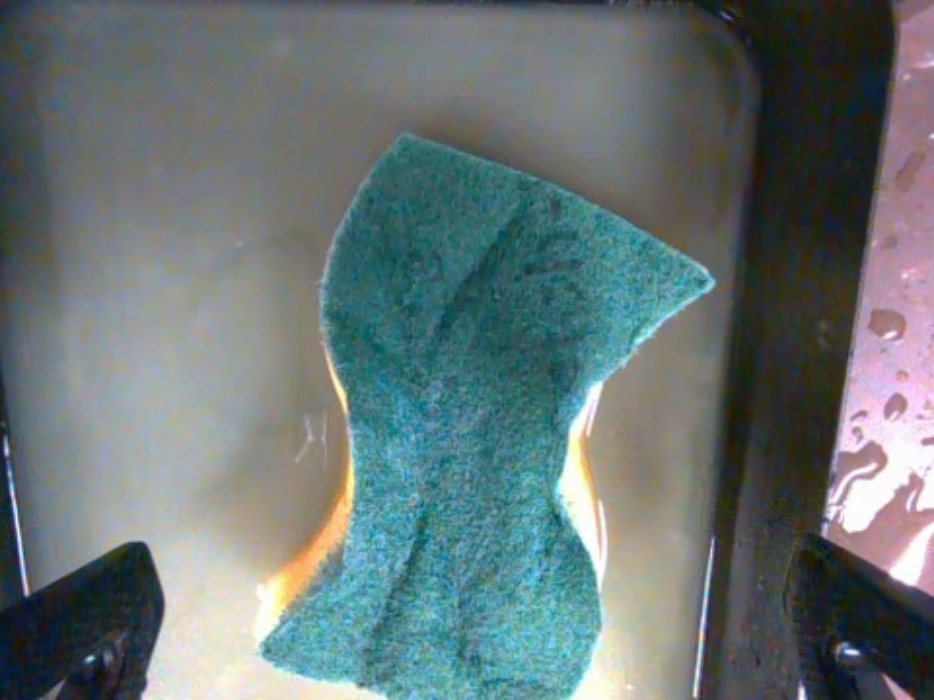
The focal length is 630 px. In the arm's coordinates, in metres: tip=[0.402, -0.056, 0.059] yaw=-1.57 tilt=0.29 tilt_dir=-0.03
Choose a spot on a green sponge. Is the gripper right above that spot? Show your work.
Green sponge: at (479, 397)
Going straight down, the gripper lands at: (469, 487)
Offset right in the image ~ 0.002 m
Offset up in the image ~ 0.019 m
Image right, in the arm's axes = (cos(yaw), sin(yaw)) = (cos(-1.57), sin(-1.57)) = (0.001, -1.000)
Image up, in the arm's axes = (-sin(yaw), cos(yaw)) = (1.000, 0.001)
Move = offset right * image right + offset up * image up = 0.002 * (0.001, -1.000) + 0.019 * (1.000, 0.001) = (0.019, -0.002) m
Target = tip + move = (0.402, -0.056) + (0.019, -0.002) = (0.421, -0.058) m
Distance to move = sqrt(0.019**2 + (-0.002)**2) = 0.019 m
Lined up (within 0.02 m)? 0.019 < 0.02, so yes
